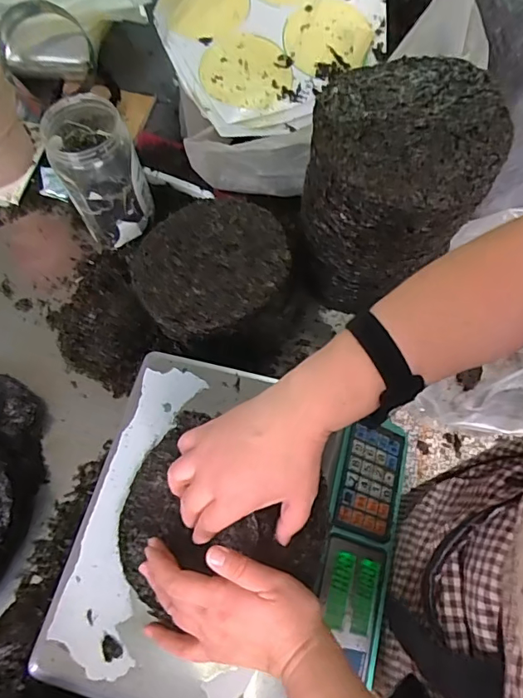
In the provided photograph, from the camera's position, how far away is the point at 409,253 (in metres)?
0.604

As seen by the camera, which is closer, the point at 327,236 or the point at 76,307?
the point at 327,236

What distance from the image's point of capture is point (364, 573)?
0.522 m

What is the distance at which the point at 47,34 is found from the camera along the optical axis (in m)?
1.022

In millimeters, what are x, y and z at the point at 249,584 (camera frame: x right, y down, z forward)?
(-10, 187, 400)

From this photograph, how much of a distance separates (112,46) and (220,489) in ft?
3.951

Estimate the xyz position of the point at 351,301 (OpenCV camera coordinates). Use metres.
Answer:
(0.133, -0.070, 0.741)

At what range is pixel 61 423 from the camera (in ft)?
2.437

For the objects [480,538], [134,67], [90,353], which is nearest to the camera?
[480,538]

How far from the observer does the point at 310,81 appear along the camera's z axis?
84.5 centimetres

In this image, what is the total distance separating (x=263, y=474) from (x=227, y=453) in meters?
0.034

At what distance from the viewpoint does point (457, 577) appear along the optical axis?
37.4cm

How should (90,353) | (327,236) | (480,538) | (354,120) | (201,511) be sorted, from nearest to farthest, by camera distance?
(480,538)
(201,511)
(354,120)
(327,236)
(90,353)

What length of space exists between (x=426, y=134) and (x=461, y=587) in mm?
435

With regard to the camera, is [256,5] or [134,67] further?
[134,67]

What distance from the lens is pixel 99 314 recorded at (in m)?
0.729

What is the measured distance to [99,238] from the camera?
0.825 m

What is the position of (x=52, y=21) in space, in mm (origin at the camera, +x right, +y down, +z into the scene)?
(-416, -652, 1002)

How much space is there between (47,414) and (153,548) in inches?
15.19

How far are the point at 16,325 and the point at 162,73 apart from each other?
0.656m

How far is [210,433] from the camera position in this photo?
42.7cm

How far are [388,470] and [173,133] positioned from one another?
87.3 cm

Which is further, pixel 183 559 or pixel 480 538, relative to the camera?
pixel 183 559
